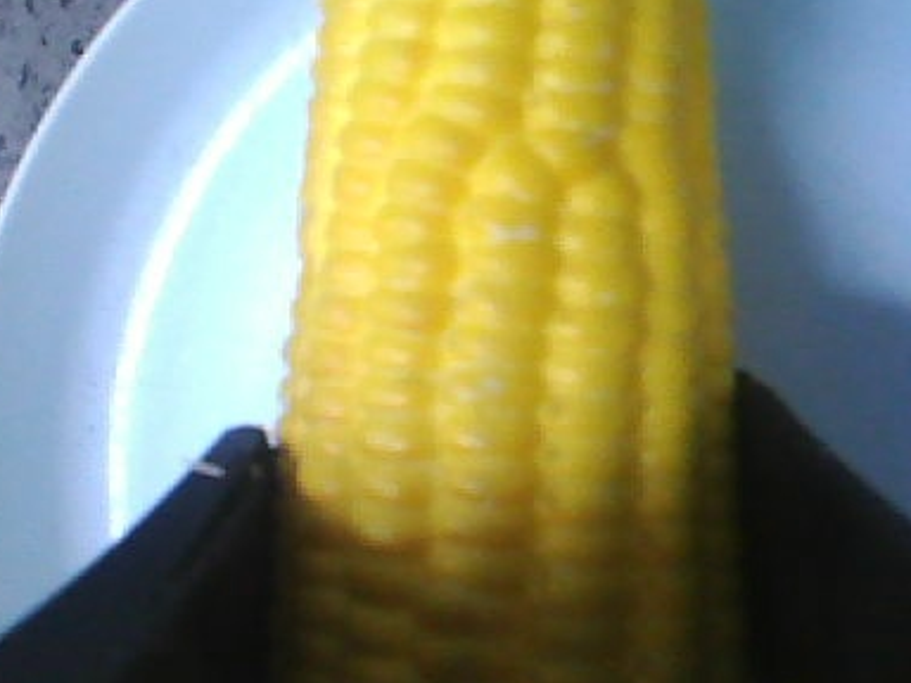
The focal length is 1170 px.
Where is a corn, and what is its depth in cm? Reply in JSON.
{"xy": [508, 605], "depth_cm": 9.7}
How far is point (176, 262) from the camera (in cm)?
17.2
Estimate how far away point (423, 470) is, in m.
0.10
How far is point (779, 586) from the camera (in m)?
0.11
